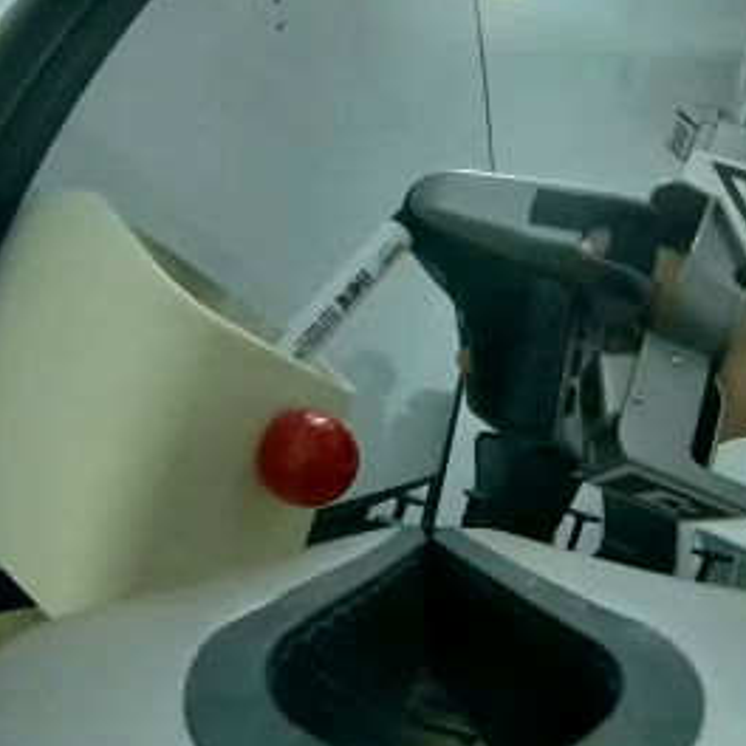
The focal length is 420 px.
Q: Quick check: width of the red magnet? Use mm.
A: It measures about 30mm.
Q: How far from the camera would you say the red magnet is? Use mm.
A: The red magnet sits about 122mm away.
